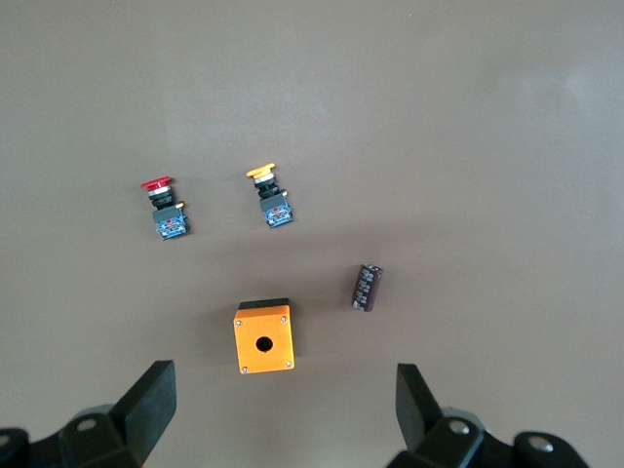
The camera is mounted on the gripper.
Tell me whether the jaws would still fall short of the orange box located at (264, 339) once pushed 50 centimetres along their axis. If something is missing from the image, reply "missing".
No
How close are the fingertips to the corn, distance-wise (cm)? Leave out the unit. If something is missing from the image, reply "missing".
missing
